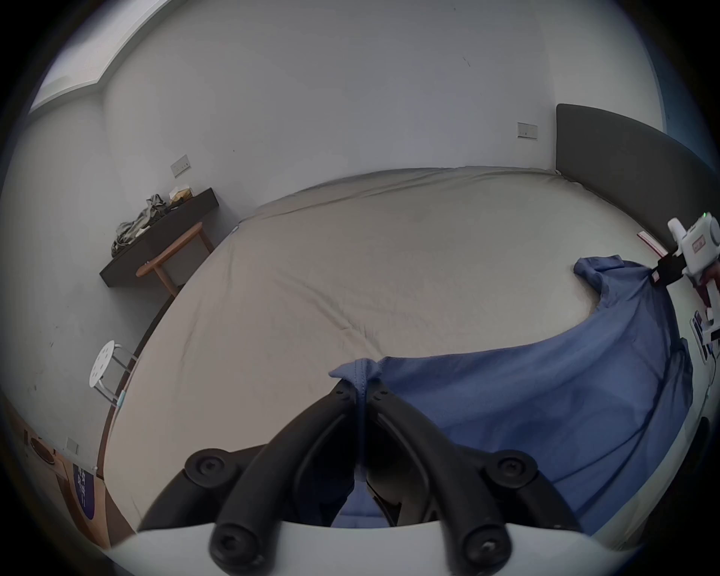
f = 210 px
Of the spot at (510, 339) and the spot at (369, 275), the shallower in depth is the spot at (510, 339).
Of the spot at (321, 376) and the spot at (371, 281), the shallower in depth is the spot at (321, 376).
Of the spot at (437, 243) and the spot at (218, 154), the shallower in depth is the spot at (437, 243).
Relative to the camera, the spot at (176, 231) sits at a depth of 79 cm.
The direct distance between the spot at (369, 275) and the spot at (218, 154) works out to 126 cm.
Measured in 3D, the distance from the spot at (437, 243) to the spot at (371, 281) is 19 cm.
